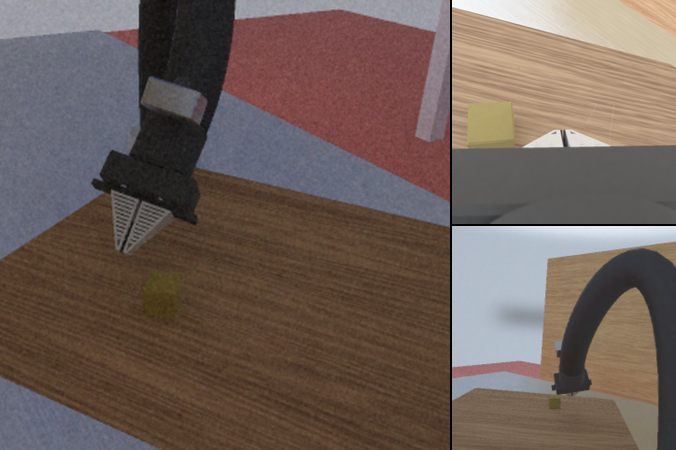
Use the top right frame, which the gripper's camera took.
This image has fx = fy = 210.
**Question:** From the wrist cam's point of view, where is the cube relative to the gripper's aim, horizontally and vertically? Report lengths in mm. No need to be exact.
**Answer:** Aligning the claw with the cube in the gripper's own frame takes 44 mm to the left and 4 mm up.

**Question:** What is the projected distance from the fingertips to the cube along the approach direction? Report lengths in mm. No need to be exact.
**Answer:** Depth-wise, along the approach, the cube lies in front of the fingers by 9 mm.

